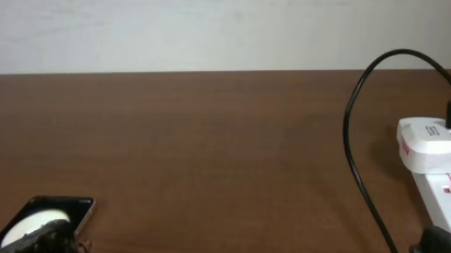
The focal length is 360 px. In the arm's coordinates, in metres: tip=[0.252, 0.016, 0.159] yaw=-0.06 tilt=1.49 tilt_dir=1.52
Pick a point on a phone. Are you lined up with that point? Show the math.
Phone: pixel (44, 209)
Where the gripper would land if it went straight down: below the image
Gap right in the image ≈ -0.218 m
Gap up in the image ≈ 0.194 m
Image right, in the arm's axes = (cos(yaw), sin(yaw)) = (cos(-0.06), sin(-0.06)) = (0.998, -0.060)
Image up, in the arm's axes = (-sin(yaw), cos(yaw)) = (0.060, 0.998)
Move = gap right × image right + gap up × image up = -0.218 × (0.998, -0.060) + 0.194 × (0.060, 0.998) = (-0.206, 0.207) m
Target = tip + move = (0.252, 0.016) + (-0.206, 0.207) = (0.046, 0.223) m
Distance to move = √((-0.206)² + 0.207²) = 0.292 m
Lined up (within 0.02 m)? 0.292 ≥ 0.02, so no
